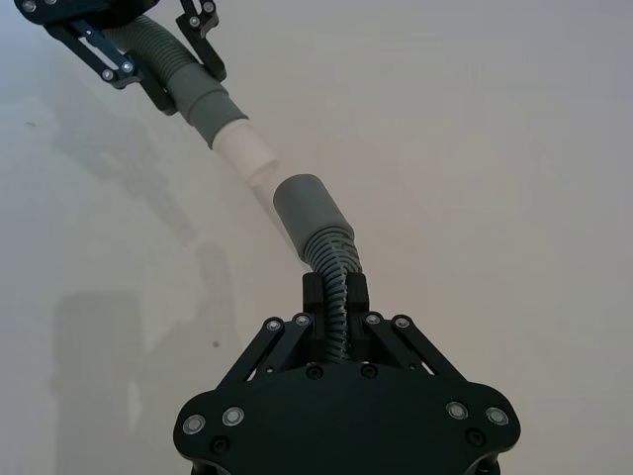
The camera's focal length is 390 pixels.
(1) Which is farther out, the spot at (119, 21) or the spot at (602, 185)?
Solution: Between the spot at (119, 21) and the spot at (602, 185), the greater distance from the camera belongs to the spot at (602, 185).
(2) Distance of the spot at (77, 16) from camera < 5 inches? Write 1 for yes and 0 for no.
Solution: 0
(3) Tell me the distance from the viewpoint to the spot at (339, 173).
Solution: As far as I can tell, the spot at (339, 173) is 17.2 inches from the camera.
(4) How far away does the spot at (239, 55) sit from the point where this was shot?
Solution: From the viewpoint of this photo, the spot at (239, 55) is 18.7 inches away.
(5) The spot at (151, 98) is how far from the camera?
Solution: The distance between the lens and the spot at (151, 98) is 7.8 inches.
